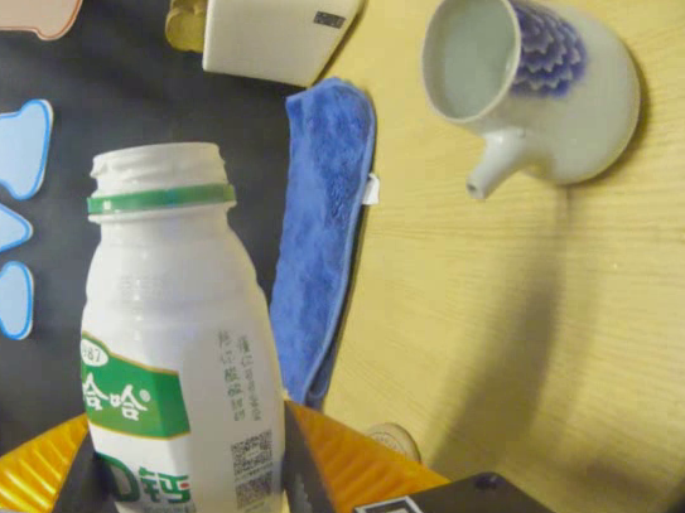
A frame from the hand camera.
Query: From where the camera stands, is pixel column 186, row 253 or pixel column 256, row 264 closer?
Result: pixel column 186, row 253
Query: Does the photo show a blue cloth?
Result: yes
